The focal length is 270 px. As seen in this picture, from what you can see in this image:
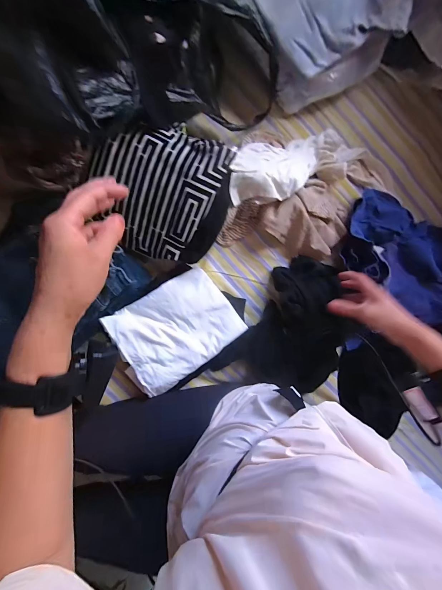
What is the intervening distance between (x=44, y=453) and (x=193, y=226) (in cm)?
39.4

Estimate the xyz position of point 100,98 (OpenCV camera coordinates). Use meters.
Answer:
(-0.173, -0.281, 0.394)

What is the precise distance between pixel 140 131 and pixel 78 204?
0.925 feet

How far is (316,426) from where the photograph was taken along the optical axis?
1.299ft

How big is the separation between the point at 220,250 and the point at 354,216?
0.30 m

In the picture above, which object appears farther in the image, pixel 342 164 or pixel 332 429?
pixel 342 164

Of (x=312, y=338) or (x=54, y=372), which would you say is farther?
(x=312, y=338)

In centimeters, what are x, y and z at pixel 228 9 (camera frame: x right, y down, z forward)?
(1.2, -46.1, 44.4)

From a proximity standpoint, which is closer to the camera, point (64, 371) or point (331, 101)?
point (64, 371)

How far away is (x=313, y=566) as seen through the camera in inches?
7.57

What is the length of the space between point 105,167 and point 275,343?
0.47 meters

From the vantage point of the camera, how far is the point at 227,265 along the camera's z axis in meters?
0.62

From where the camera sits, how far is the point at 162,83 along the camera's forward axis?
45.4 centimetres

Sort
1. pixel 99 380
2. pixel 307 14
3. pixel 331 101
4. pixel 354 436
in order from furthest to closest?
pixel 331 101 → pixel 307 14 → pixel 354 436 → pixel 99 380

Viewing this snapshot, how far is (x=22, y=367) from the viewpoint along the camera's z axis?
230mm

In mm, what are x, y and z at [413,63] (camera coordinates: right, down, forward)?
(405, -486, 577)

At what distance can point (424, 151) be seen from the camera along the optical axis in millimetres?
639

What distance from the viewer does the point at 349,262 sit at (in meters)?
0.58

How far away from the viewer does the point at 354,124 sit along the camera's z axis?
62.1 cm

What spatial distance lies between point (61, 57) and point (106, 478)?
658mm

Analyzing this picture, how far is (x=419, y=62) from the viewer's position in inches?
22.53

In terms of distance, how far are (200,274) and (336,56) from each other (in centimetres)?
46.6

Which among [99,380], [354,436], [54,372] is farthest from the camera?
[354,436]
